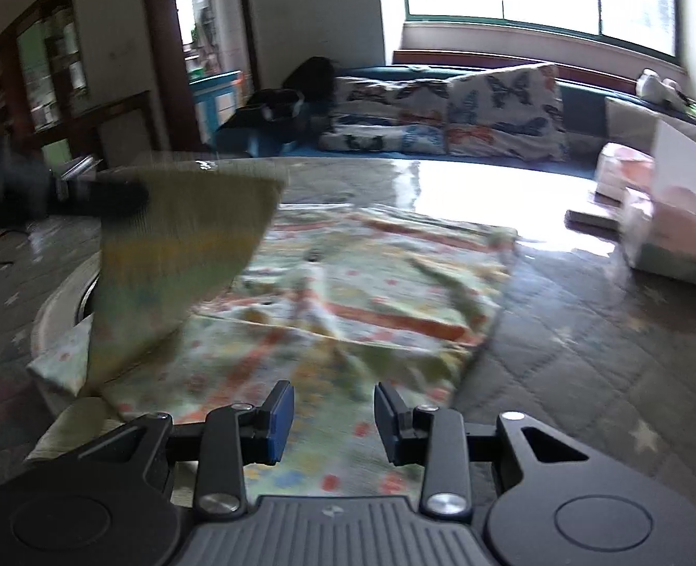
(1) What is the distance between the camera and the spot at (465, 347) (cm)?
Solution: Approx. 22.8 centimeters.
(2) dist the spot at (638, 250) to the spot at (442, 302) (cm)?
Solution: Approx. 21.4 centimeters.
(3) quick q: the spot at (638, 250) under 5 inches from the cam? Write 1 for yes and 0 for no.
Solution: 0
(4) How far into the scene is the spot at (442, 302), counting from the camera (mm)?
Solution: Approx. 278 millimeters.
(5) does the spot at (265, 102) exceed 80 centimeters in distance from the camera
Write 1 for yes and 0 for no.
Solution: 1
